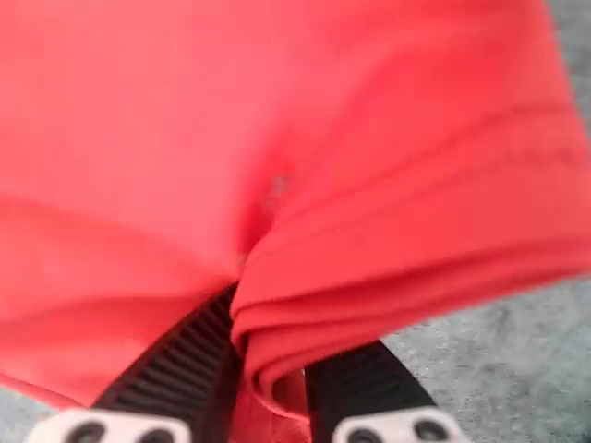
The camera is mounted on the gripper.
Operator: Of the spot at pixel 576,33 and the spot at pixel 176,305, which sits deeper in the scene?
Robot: the spot at pixel 176,305
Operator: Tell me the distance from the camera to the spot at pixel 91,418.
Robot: 7.3 cm
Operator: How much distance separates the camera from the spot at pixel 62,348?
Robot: 14.8 cm
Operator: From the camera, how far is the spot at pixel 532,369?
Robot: 16.6 cm
